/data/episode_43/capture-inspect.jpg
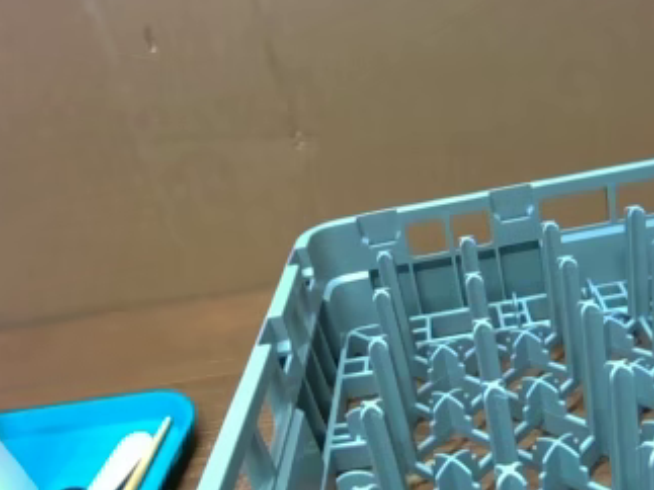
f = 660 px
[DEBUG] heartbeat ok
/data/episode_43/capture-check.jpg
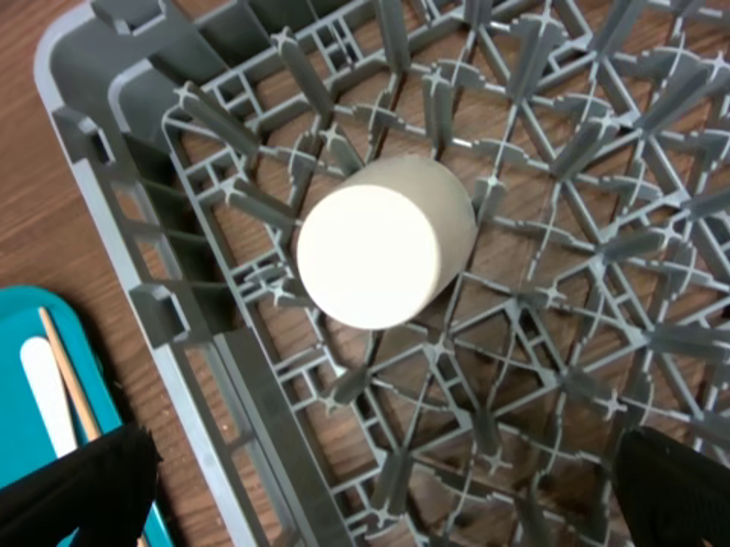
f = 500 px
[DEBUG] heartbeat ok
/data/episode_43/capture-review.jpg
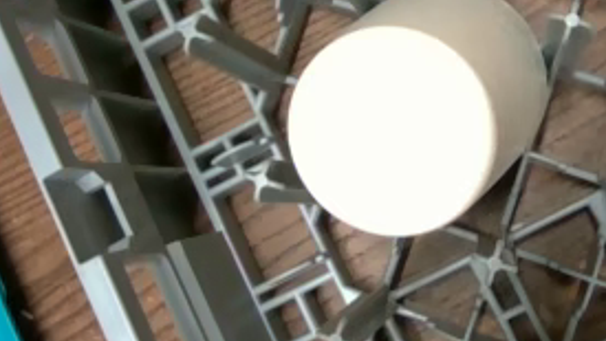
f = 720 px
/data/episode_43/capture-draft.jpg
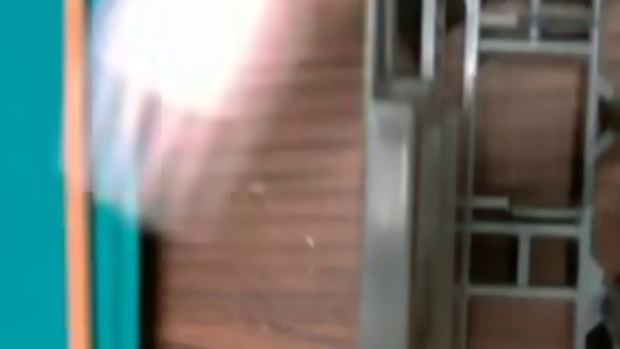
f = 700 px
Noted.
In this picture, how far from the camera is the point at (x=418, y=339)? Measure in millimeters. 134mm
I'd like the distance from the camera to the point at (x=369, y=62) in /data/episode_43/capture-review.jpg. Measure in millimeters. 184mm
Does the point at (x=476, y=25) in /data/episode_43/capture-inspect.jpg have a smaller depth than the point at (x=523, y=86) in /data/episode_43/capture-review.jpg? nope
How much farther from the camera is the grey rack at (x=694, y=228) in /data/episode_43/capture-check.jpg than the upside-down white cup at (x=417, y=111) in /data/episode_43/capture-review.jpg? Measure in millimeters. 85mm
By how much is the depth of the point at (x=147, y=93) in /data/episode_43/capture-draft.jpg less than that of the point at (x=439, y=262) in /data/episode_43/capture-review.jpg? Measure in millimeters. 48mm
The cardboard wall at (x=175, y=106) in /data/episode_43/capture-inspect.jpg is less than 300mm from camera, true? nope
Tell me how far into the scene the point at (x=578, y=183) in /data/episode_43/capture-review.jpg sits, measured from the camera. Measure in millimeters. 277mm
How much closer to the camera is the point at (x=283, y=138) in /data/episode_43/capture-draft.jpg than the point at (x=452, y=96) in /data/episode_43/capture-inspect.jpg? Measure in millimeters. 331mm
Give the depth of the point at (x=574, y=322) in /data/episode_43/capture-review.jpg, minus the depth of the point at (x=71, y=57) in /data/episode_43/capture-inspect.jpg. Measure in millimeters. -345mm
